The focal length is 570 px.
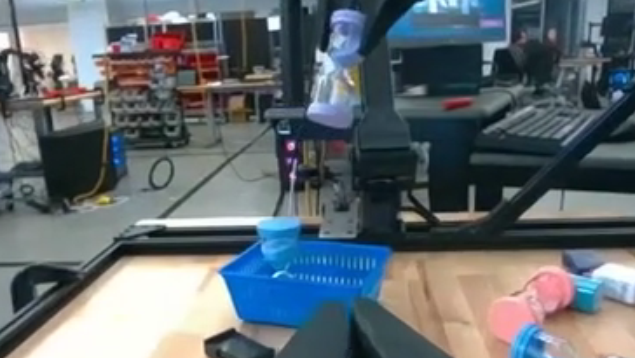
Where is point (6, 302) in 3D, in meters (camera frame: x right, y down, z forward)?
(-1.521, 0.603, 2.649)

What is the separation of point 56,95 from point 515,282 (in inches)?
193.55

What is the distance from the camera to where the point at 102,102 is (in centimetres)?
539.7

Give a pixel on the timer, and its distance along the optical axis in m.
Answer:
(341, 74), 0.554 m

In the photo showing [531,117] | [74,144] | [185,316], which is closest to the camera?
[185,316]

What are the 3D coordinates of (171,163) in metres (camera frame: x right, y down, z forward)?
(-1.372, -0.143, 5.286)

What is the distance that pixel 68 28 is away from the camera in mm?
5221

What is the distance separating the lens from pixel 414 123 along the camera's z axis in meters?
1.051

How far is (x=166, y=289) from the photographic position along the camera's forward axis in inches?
25.88

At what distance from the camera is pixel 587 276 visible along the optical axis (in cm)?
60.0

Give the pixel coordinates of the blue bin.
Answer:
(306, 280)

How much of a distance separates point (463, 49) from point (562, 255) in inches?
28.81

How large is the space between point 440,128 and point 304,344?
3.251 ft

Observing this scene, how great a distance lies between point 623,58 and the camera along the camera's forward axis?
4.749 metres

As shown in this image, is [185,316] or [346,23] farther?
[185,316]

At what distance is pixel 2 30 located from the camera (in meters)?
5.138

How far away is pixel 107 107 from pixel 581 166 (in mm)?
5135

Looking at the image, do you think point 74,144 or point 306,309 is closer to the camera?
point 306,309

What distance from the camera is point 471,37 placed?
4.515 ft
